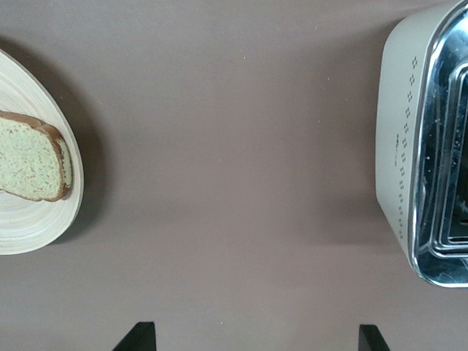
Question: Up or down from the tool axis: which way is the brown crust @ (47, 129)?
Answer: Up.

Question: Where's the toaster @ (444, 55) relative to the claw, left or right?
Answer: Right.

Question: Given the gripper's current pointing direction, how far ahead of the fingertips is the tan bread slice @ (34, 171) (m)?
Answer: 0.289 m.

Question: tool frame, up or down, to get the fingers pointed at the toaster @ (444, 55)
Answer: Up.

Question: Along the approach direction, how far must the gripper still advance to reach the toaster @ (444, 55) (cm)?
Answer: 9.8 cm.

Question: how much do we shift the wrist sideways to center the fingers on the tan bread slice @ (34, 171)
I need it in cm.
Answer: Left: 30.6 cm.

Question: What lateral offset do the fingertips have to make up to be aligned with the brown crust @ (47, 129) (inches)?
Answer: Left: 10.7 in.

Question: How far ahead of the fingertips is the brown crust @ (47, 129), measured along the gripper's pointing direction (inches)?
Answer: 10.6 in.

